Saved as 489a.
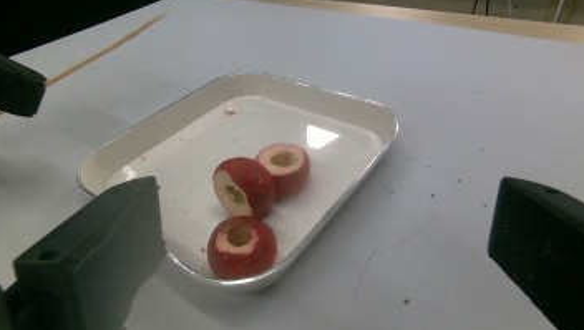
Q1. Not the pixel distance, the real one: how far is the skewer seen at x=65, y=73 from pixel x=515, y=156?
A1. About 16.1 in

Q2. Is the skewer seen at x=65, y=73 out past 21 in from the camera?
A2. No

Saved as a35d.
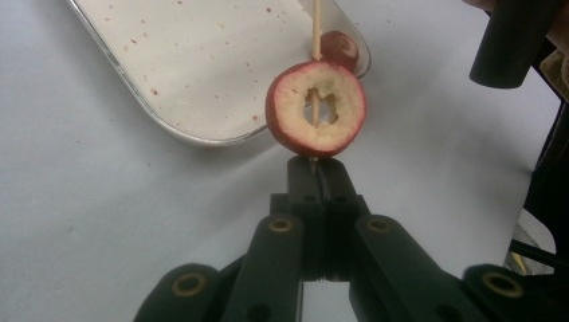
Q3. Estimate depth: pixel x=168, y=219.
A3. About 4.5 in

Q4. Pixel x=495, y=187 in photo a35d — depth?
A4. About 9.2 in

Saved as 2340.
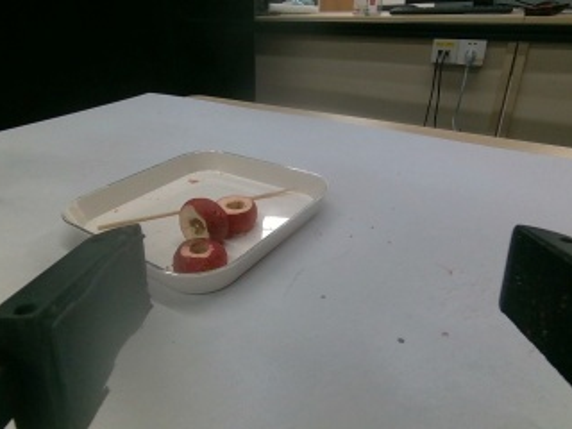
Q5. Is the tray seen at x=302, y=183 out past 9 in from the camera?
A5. Yes

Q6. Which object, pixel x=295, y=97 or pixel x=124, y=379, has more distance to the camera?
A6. Pixel x=295, y=97

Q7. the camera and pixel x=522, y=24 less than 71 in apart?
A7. Yes

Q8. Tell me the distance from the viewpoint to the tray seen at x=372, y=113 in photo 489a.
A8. About 8.9 in

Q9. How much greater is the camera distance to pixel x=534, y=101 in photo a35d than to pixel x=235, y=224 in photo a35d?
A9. About 9.2 in

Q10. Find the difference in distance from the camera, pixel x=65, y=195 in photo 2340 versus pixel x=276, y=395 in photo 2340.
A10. About 6.8 in

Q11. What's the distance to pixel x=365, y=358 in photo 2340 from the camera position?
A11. About 6.8 in

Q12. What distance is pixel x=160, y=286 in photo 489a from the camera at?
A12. About 6.4 in

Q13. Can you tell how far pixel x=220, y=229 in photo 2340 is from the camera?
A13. About 9.4 in

